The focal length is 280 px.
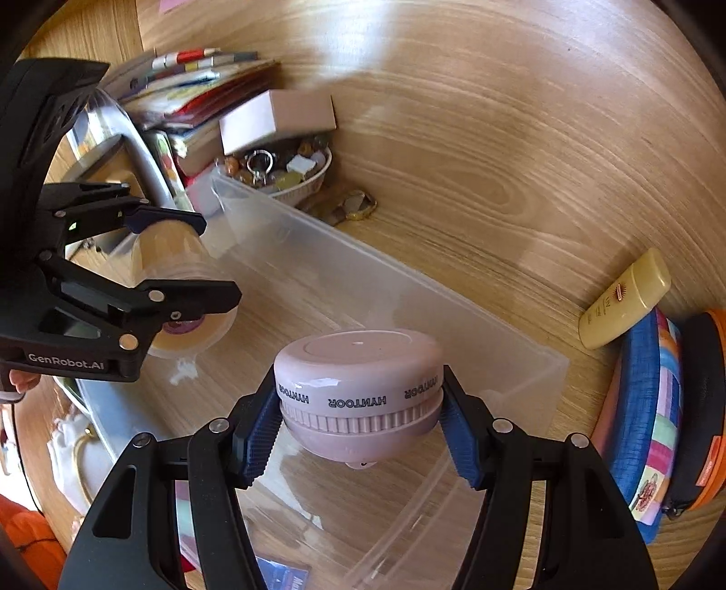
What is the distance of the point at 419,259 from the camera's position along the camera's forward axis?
0.224 meters

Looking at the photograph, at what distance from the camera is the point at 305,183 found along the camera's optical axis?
194mm

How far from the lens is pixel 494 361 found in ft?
0.401

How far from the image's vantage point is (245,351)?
6.97 inches

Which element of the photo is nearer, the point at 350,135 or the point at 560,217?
the point at 560,217

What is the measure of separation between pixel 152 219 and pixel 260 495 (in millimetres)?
174

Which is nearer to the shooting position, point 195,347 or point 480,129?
point 195,347

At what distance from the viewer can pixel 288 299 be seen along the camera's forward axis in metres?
0.198

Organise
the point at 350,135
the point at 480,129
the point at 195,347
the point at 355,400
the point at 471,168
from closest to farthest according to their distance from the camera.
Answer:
the point at 355,400
the point at 195,347
the point at 480,129
the point at 471,168
the point at 350,135

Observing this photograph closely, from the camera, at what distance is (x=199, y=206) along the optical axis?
0.226 meters

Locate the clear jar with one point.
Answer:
(172, 254)

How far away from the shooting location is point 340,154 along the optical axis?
0.756 feet

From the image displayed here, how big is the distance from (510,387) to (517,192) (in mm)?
138

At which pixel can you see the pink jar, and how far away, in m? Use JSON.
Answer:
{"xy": [358, 386], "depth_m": 0.075}

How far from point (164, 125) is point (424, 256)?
9.96 inches

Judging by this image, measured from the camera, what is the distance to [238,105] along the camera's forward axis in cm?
18.1

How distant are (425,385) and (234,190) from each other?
0.568 feet

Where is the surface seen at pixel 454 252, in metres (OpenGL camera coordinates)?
(0.084, 0.045, -0.232)

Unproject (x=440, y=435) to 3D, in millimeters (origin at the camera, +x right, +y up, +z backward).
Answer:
(49, -79, -151)
